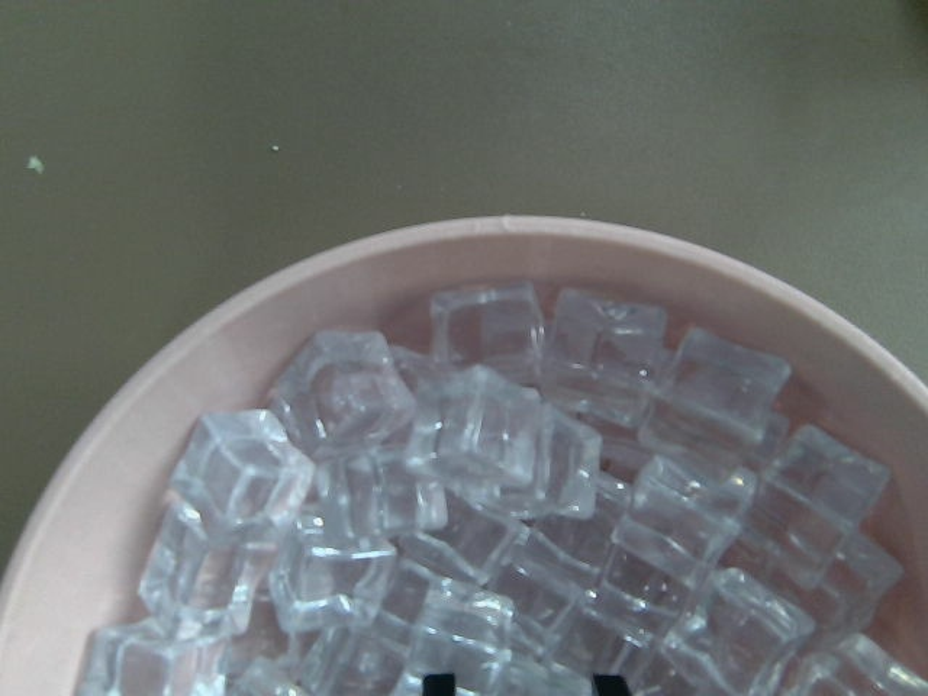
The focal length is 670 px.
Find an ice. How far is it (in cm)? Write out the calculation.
Location: (490, 325)
Edges: (432, 332), (543, 332)
Span in pixels = 543 - 432 = 111 px
Physical span ≈ 2.5 cm
Distance = focal length × physical span / span in pixels = 670 × 2.5 / 111 = 15.1 cm
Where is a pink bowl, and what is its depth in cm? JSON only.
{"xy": [76, 566], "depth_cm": 13.6}
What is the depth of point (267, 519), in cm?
15.3
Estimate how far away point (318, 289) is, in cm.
13.1
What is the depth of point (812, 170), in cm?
22.1
